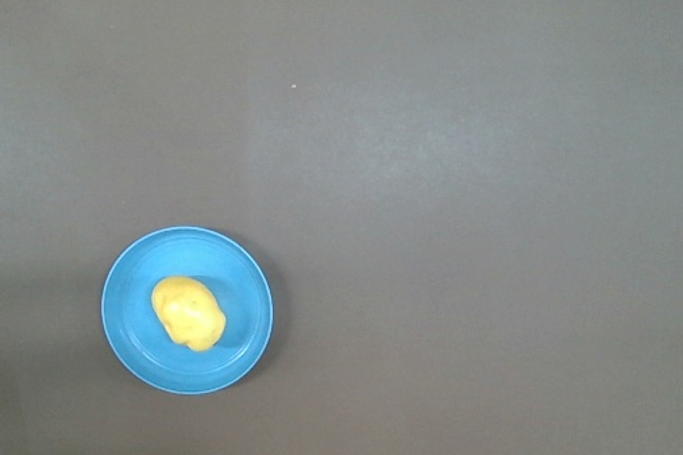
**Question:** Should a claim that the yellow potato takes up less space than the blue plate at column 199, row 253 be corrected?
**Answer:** no

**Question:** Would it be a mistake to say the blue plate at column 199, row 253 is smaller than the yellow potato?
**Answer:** yes

